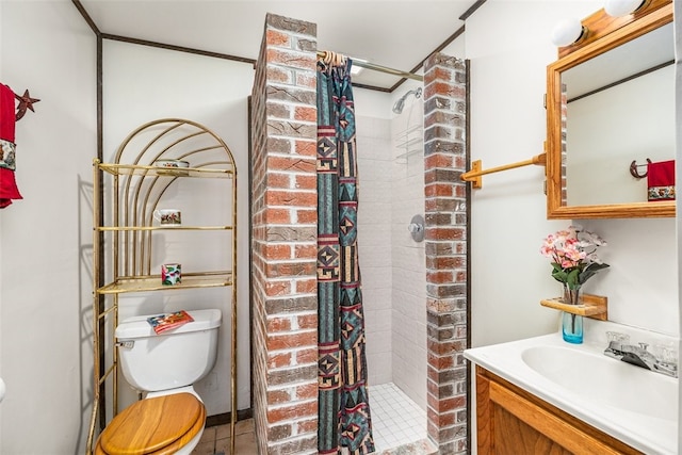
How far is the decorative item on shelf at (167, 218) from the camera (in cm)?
173.8
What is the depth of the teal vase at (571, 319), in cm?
114.7
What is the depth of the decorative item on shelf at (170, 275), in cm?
169.7
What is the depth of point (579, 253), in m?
1.124
